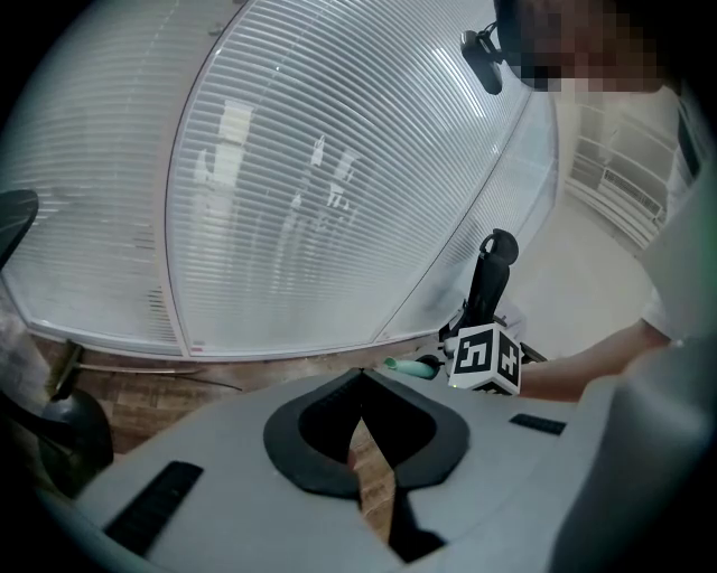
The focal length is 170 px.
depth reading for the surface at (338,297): 73cm
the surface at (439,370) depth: 23cm
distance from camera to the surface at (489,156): 56cm
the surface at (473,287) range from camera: 103cm
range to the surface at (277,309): 62cm
